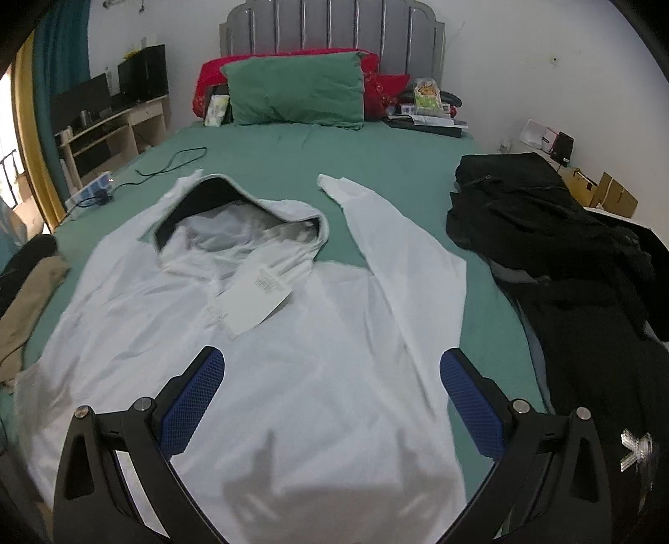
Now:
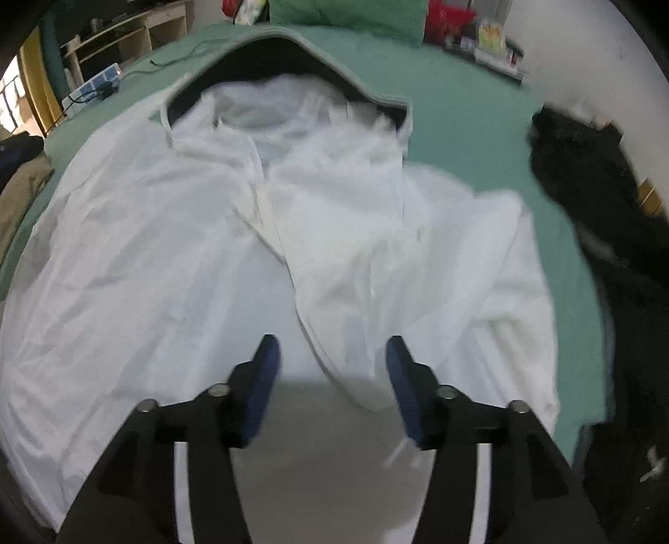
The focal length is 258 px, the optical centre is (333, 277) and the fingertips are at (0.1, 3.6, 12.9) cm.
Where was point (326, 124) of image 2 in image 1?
[263, 242]
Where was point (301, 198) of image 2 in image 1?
[247, 299]
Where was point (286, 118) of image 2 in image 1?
[235, 241]
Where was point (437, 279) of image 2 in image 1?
[332, 345]
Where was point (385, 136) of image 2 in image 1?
[303, 246]
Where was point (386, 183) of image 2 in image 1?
[301, 283]
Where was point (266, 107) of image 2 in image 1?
[221, 234]
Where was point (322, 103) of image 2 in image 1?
[258, 226]
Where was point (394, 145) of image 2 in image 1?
[307, 253]
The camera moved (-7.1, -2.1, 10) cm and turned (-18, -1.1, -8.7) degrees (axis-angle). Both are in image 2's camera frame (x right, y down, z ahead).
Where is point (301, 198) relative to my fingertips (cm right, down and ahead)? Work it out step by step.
Same point in image 1: (247, 299)
Lens distortion: too large to triangulate
Depth by eye ≈ 18.4 cm
Right of the camera ≈ -2.3 cm
Down from the camera ≈ -5.8 cm
From the fingertips = (right, down, depth) - fingertips = (-2.3, -5.8, 18.4) - (0.1, 3.6, 12.9) = (-2.4, -9.4, 5.5) cm
Would closing now pinch that exact spot? no
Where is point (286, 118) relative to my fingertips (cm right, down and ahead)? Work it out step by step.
Same point in image 1: (235, 241)
Lens distortion: large, but it mostly cancels out here
With the camera's turn undone = (235, 241) rotated by (18, 1.1, 8.7) degrees = (244, 136)
Shift in x = 244 - 286 = -42 px
Pixels from centre = 244 - 333 = -89 px
Depth = (focal length × move right - pixels from centre × move ahead) / shift = (258 × (-7.1) - (-89) × 10) / (-42) = (-1831.8 - (-890)) / (-42) = -941.8 / (-42) = 22.4 cm
Right of the camera ≈ -4.8 cm
Down from the camera ≈ -16.3 cm
From the fingertips = (right, down, depth) - fingertips = (-4.8, -16.3, 22.4) - (0.1, 3.6, 12.9) = (-4.9, -19.9, 9.5) cm
Would closing now pinch that exact spot? no
